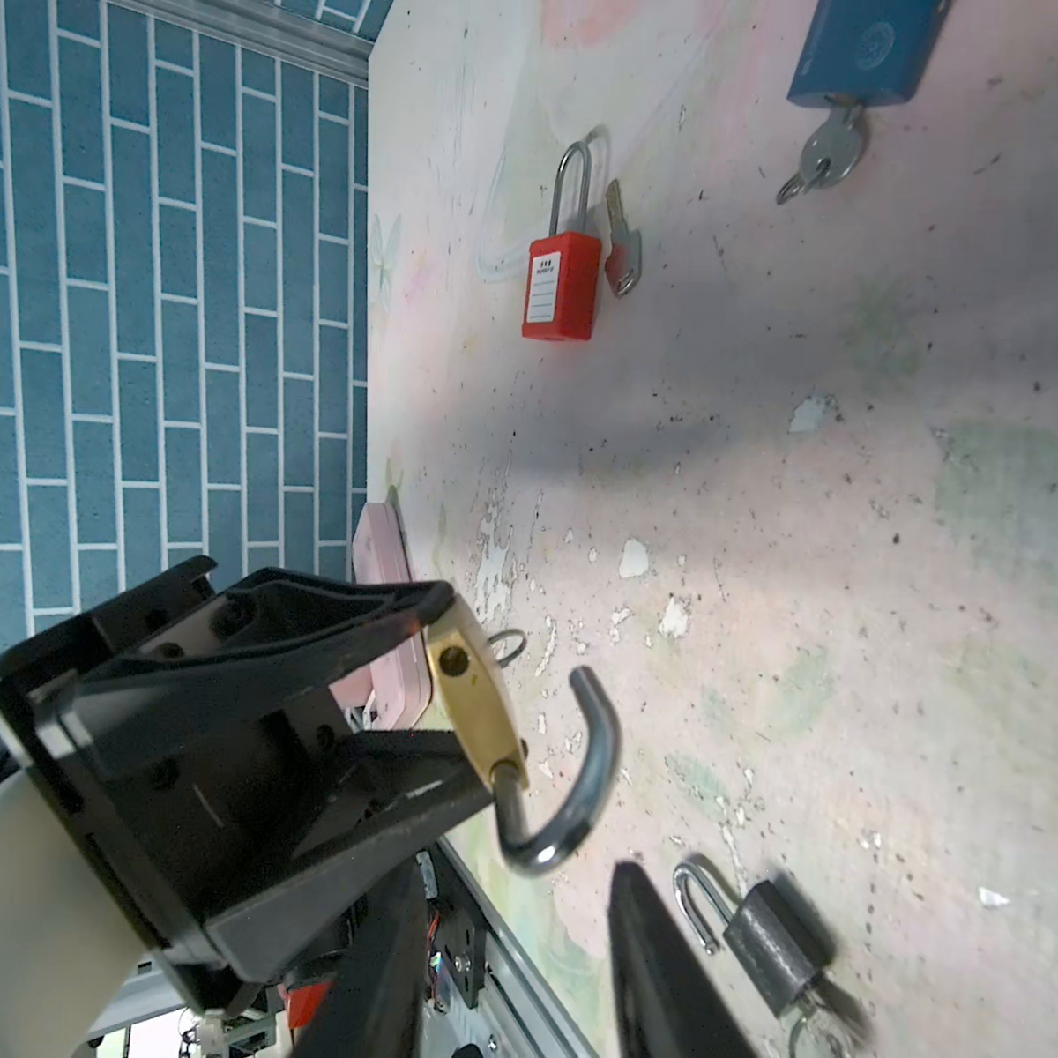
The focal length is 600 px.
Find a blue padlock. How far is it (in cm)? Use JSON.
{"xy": [867, 49], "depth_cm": 16.7}
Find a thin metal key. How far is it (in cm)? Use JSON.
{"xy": [831, 152], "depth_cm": 18.3}
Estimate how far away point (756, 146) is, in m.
0.215
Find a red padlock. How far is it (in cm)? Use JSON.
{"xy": [561, 255], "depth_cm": 29.3}
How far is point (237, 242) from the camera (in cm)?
67.1
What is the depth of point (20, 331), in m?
0.590
